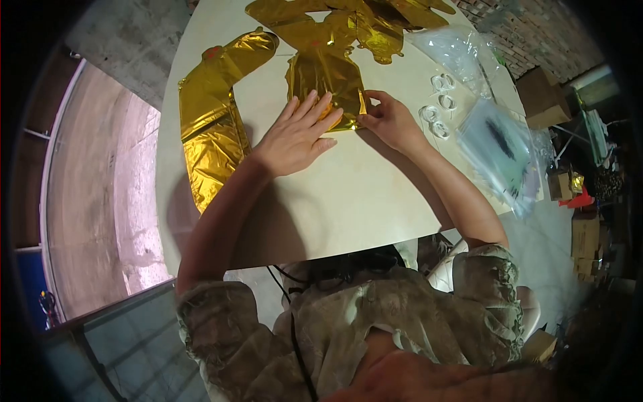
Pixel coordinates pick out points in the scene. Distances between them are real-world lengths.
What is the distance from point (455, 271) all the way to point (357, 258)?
0.201 metres

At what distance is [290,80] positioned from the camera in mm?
330

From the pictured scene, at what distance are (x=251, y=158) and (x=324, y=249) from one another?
0.600 feet

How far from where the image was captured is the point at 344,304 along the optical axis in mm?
271

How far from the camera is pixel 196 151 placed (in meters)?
0.326

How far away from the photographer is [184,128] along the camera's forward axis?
0.318m

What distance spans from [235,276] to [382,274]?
105.9cm

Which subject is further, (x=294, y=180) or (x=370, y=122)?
(x=294, y=180)

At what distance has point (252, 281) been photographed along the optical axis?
1.135m

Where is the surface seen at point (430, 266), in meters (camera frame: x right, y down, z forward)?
(0.634, 0.329, 1.145)

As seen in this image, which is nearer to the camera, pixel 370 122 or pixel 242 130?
pixel 370 122

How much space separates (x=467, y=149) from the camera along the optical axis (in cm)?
34.4

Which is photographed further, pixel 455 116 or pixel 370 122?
pixel 455 116

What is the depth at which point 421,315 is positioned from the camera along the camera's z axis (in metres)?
0.244

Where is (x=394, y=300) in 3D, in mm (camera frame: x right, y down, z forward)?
(101, 133, 288)

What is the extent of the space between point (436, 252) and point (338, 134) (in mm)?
1074

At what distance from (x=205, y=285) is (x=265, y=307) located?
42.75 inches

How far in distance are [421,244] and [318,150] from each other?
3.351 feet

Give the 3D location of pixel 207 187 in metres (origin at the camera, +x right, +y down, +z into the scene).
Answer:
(-0.217, -0.048, 0.324)

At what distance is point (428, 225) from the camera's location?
0.342 meters

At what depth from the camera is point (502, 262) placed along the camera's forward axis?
229mm
